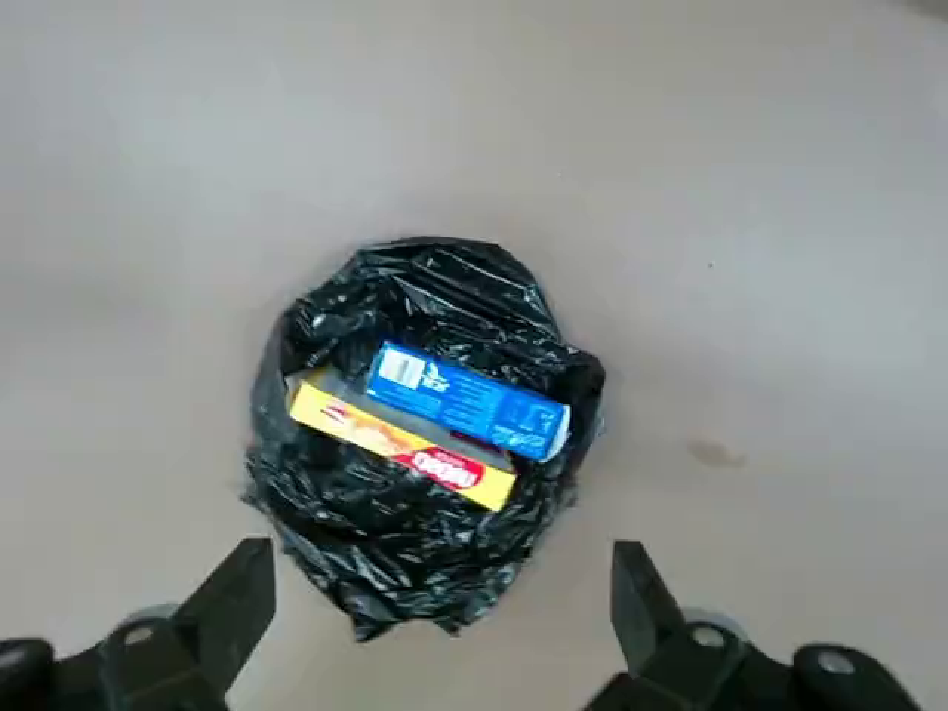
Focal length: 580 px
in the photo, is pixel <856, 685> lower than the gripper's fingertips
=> yes
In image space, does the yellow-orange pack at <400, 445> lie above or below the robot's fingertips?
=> above
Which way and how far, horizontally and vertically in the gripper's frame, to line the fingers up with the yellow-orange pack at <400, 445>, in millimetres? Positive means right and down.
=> (-61, 60)
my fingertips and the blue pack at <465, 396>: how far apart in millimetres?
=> 360
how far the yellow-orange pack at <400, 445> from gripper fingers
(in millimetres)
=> 336
